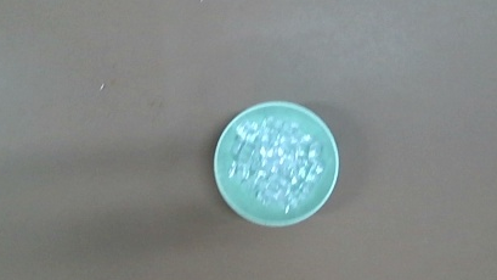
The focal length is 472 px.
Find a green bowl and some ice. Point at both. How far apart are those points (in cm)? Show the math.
Green bowl: at (231, 187), depth ~ 53.1 cm
Ice: at (275, 158), depth ~ 53.6 cm
Offset across the image ~ 5.8 cm
Depth offset = 53.6 - 53.1 = 0.5 cm
Distance = sqrt(offset across the image**2 + depth offset**2) = sqrt(5.8**2 + 0.5**2) = 5.8 cm
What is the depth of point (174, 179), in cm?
56.4
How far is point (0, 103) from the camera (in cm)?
55.4
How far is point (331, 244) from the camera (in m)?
0.572
